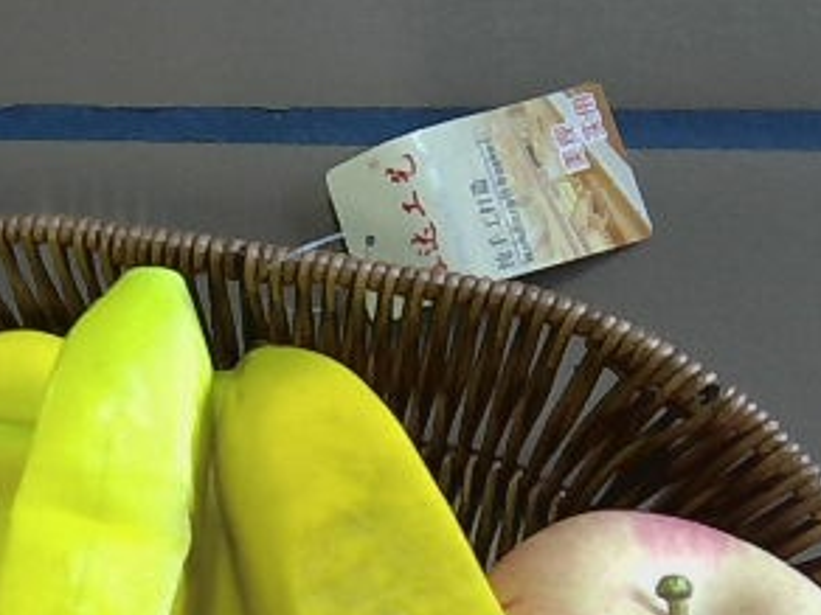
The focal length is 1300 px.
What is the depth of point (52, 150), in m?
0.348
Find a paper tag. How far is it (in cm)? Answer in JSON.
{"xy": [507, 192], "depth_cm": 31.7}
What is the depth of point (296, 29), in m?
0.340
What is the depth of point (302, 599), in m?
0.213
